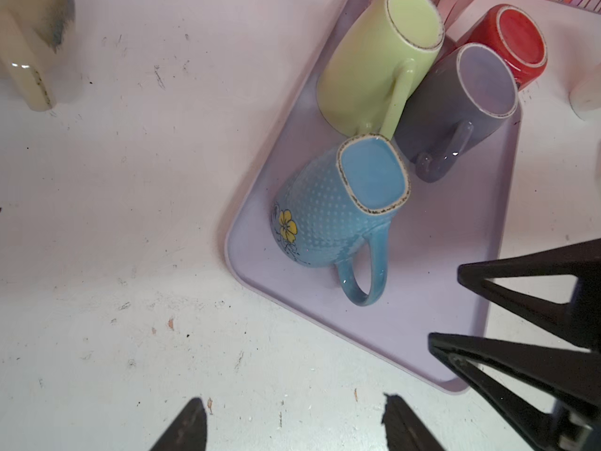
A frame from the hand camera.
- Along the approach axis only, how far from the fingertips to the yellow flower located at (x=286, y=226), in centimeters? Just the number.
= 16.2
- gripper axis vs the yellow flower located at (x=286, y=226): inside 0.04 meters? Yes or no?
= yes
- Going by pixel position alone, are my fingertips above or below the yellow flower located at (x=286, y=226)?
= below
